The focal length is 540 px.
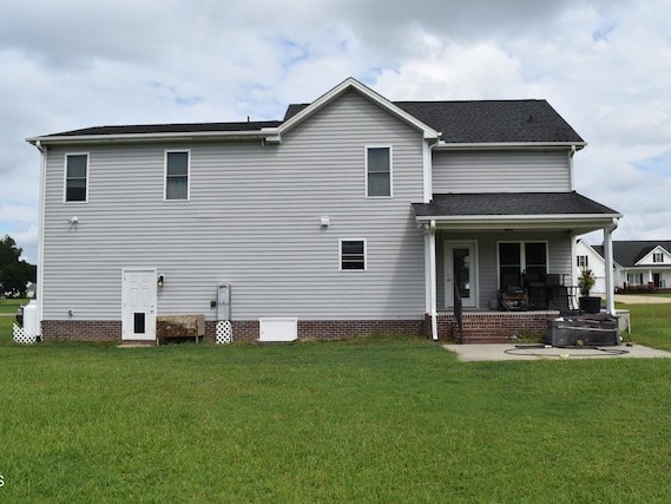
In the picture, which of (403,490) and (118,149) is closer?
(403,490)

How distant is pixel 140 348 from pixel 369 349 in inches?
235

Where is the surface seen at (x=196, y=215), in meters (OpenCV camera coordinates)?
(-3.94, -1.04, 15.32)

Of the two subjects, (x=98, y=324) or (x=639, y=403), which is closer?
(x=639, y=403)

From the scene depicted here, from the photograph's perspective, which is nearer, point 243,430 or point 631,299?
point 243,430

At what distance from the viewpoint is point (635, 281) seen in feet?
187

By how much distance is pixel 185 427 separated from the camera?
5.82 meters

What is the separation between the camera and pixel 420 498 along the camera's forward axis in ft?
12.9

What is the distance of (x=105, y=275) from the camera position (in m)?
15.4

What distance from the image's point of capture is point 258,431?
5653 mm

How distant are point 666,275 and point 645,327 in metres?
47.6

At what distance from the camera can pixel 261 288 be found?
594 inches

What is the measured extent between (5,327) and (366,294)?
16.5 metres

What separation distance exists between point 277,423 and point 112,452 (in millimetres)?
1706

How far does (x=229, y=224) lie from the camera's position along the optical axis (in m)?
15.3

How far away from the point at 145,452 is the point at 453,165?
13215mm

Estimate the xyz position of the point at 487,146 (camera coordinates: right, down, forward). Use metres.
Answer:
(4.52, -3.12, 15.94)

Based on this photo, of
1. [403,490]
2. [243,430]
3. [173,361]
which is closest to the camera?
[403,490]

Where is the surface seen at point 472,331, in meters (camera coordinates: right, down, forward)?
(3.46, 2.00, 13.56)

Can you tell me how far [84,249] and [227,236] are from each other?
4.14m

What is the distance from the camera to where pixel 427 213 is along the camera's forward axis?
553 inches

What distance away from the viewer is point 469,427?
222 inches

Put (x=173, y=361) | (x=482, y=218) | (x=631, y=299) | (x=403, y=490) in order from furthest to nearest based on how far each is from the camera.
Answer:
1. (x=631, y=299)
2. (x=482, y=218)
3. (x=173, y=361)
4. (x=403, y=490)
